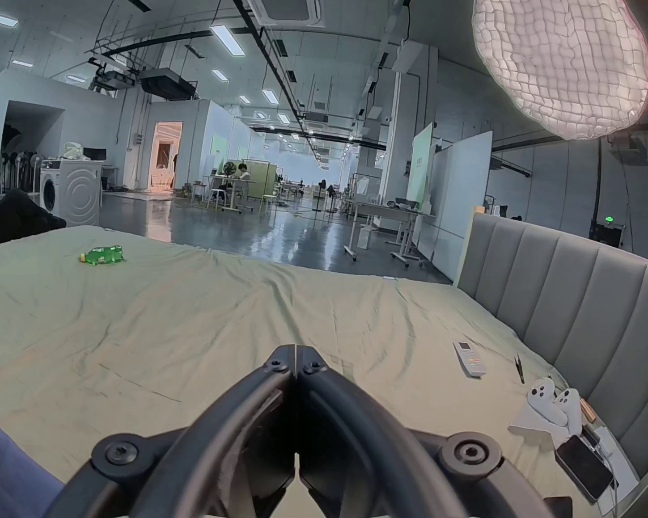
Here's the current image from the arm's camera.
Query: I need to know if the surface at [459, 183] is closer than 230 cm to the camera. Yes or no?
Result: No
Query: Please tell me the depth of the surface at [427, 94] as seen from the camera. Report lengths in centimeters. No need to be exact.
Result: Around 515 cm
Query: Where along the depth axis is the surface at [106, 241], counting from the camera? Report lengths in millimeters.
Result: Around 840 mm
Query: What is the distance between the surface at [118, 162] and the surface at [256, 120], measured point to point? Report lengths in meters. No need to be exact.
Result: Around 4.51 m
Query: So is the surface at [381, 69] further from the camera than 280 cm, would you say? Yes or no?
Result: Yes
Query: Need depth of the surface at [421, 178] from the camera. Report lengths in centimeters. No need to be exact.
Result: Around 375 cm
